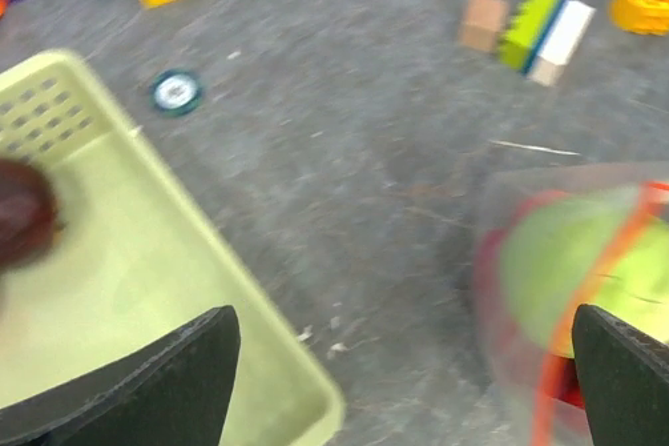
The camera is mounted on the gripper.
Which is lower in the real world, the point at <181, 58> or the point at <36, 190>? The point at <181, 58> is lower.
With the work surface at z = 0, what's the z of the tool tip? The drop is 0.257 m.
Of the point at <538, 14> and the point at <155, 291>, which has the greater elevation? It's the point at <538, 14>.
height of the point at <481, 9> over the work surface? Its height is 0.030 m.
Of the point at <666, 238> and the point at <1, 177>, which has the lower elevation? The point at <1, 177> is lower.
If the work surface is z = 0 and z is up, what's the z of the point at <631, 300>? It's 0.158 m up.
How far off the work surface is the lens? The camera is at 0.405 m.
